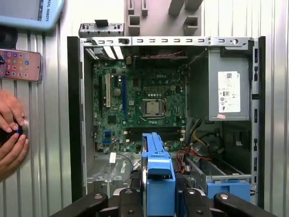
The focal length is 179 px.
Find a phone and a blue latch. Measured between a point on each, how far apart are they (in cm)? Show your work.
Phone: pixel (20, 65), depth ≈ 46.3 cm
Blue latch: pixel (227, 187), depth ≈ 33.4 cm
Gap across the image ≈ 55.0 cm
Depth gap = 46.3 − 33.4 = 12.9 cm
Straight-line distance = √(gap across the image² + depth gap²) = √(55.0² + 12.9²) = 56.5 cm
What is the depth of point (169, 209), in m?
0.126
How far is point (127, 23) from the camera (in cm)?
47.6
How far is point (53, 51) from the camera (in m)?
0.480
